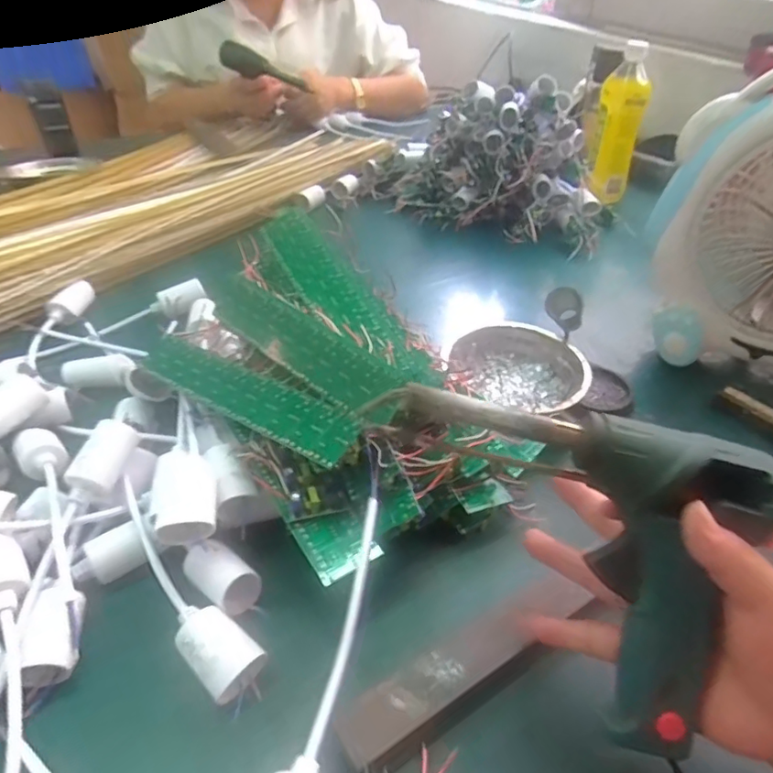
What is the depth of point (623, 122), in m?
0.79
